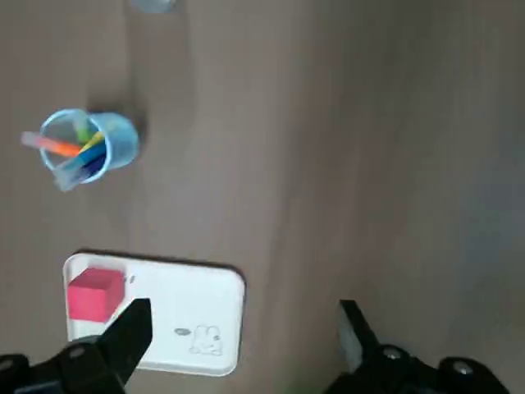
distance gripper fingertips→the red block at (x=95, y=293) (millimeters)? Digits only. 419
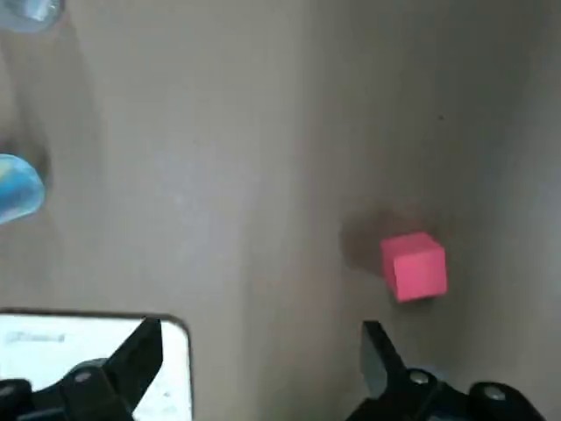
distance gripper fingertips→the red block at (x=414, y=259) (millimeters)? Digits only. 300
